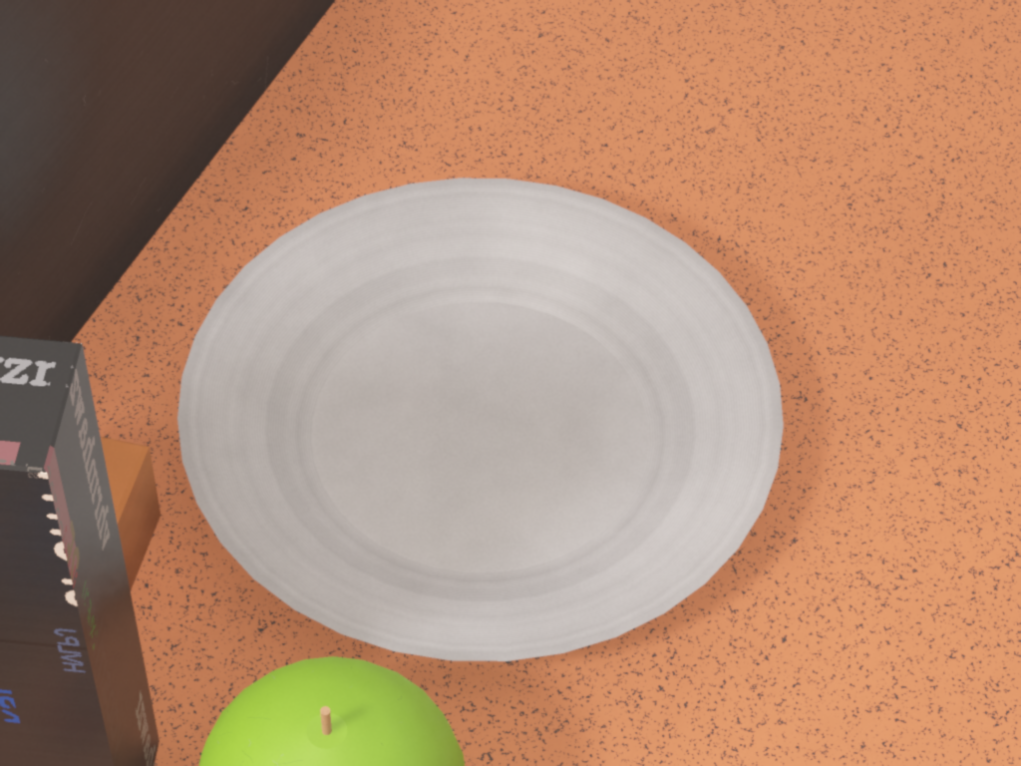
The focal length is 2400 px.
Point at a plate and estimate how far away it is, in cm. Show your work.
Position in the image: (480, 419)
Endpoints: (177, 419), (782, 419)
Size in the image = 782 - 177 = 605 px
True size ≈ 18.3 cm
Distance = focal length * true size / size in the image = 2400 * 18.3 / 605 = 72.6 cm
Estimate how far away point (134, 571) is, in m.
0.708
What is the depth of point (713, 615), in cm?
70.9
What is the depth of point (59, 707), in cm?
59.5
